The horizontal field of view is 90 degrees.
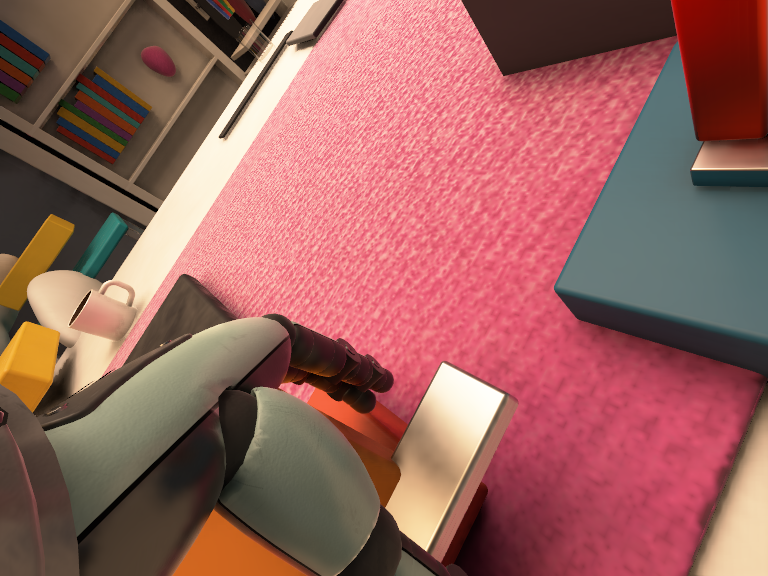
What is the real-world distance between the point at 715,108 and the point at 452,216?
0.163m

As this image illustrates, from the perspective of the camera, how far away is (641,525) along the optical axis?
0.138 metres

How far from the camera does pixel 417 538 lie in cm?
11.7

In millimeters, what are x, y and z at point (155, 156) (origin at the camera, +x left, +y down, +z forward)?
(1535, -883, 2573)

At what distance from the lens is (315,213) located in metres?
0.430

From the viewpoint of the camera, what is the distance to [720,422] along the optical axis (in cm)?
13.7

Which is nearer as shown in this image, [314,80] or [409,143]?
[409,143]

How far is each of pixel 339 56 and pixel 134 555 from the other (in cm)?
73.3

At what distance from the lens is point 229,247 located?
567mm

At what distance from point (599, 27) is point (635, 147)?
12.5 cm

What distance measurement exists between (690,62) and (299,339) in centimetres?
15.1

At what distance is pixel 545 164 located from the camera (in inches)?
9.62

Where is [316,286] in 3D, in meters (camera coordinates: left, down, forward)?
(0.063, -0.001, 0.358)

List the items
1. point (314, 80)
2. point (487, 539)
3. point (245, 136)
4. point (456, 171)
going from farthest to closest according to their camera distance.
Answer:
point (245, 136) > point (314, 80) > point (456, 171) > point (487, 539)

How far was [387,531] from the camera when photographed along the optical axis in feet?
0.269

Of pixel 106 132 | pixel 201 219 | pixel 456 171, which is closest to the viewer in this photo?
pixel 456 171

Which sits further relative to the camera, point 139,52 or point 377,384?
point 139,52

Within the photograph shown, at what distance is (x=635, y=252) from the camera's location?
0.151 m

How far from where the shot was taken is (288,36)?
102.7 centimetres

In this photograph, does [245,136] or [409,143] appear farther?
[245,136]

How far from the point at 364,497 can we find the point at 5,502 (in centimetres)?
5.8

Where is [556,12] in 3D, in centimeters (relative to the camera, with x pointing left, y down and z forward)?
(-11.1, -17.8, 24.7)

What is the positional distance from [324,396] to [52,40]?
3.044 meters
